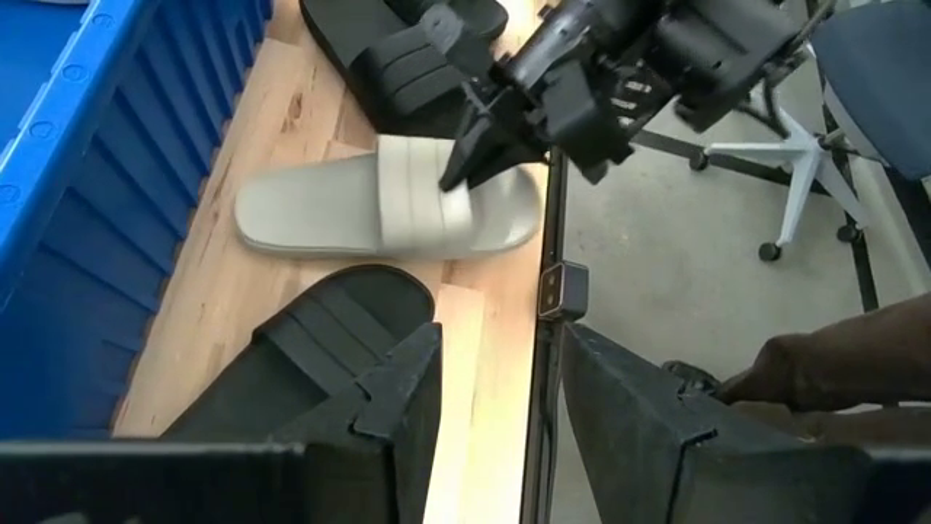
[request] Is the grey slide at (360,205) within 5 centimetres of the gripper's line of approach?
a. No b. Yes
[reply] a.
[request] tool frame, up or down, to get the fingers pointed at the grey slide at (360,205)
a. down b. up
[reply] a.
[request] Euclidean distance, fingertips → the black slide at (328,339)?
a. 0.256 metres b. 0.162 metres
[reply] a.
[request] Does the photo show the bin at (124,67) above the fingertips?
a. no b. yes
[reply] b.
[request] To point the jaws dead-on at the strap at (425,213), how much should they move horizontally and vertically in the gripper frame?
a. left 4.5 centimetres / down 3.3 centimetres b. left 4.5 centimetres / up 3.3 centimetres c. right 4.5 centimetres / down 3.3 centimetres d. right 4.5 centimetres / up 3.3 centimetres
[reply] a.
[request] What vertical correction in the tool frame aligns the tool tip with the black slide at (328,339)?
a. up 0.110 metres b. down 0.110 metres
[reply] b.
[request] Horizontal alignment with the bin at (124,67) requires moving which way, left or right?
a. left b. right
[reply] a.
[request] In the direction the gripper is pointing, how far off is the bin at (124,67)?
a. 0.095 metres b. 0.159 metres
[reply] b.
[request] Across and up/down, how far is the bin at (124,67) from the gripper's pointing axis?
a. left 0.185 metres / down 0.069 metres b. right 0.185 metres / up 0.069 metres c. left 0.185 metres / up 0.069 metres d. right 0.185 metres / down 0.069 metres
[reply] c.
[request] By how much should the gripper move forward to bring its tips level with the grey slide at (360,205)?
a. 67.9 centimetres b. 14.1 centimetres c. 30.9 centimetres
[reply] c.
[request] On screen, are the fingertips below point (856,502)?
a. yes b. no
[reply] b.
